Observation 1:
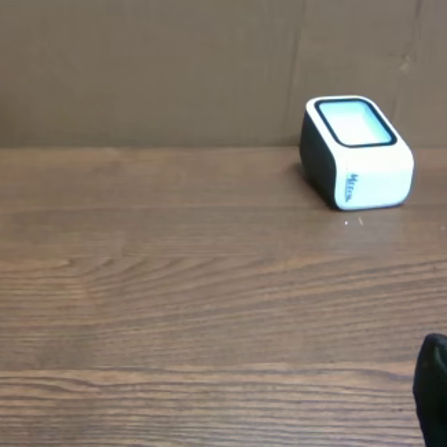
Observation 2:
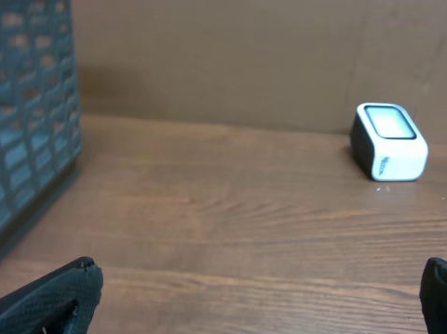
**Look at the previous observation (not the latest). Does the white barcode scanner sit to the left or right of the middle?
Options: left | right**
right

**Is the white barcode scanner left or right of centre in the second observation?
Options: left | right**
right

